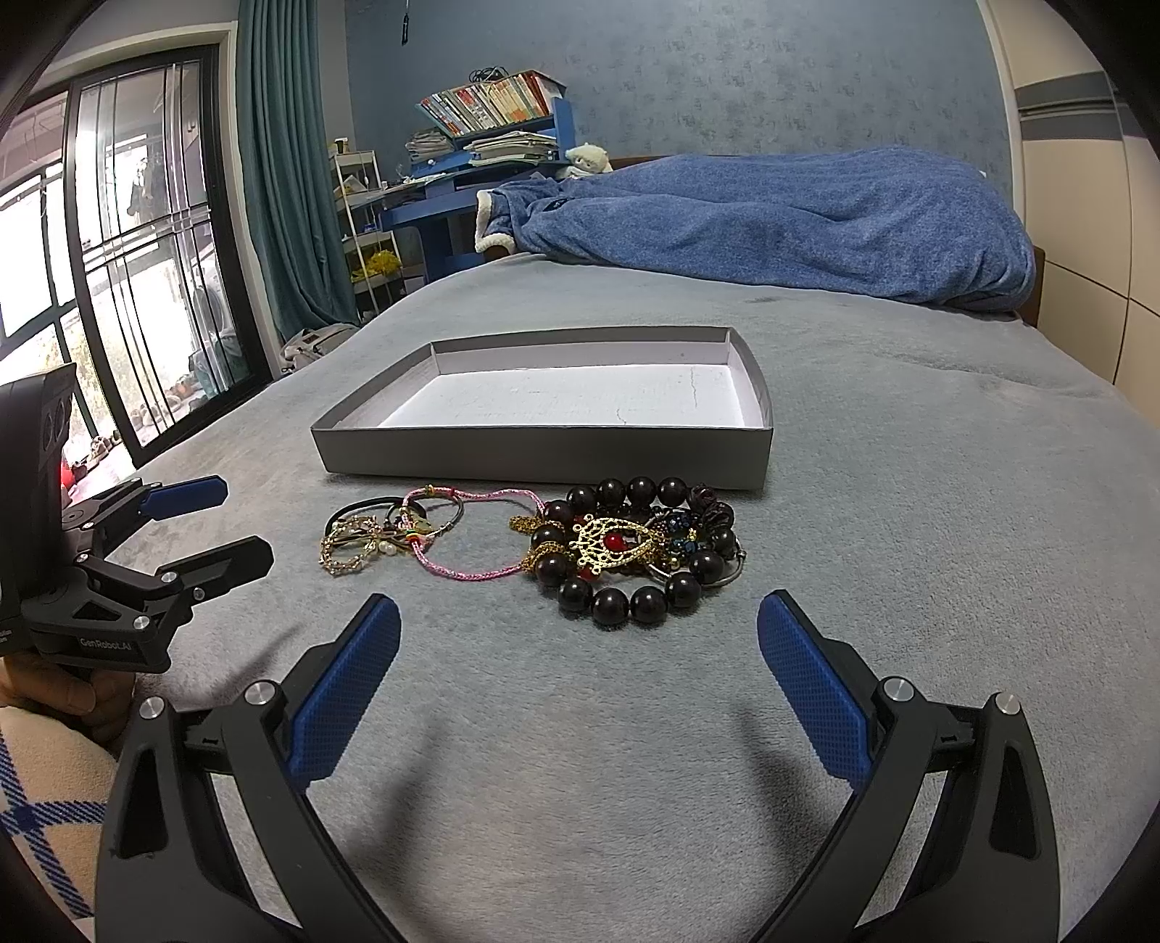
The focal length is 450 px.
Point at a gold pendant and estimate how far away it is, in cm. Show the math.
Position in the image: (602, 545)
Endpoints: (571, 542), (655, 553)
Span in the image = sqrt((655 - 571)**2 + (553 - 542)**2) = 85 px
Actual span ~ 3.6 cm
Depth = focal length * actual span / span in the image = 450 * 3.6 / 85 = 19.1 cm
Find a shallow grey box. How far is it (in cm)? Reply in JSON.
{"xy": [570, 404], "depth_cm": 33.6}
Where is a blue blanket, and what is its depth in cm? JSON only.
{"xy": [904, 224], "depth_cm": 62.7}
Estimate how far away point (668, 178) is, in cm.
103.1
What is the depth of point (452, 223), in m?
1.848
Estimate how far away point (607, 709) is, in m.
0.135
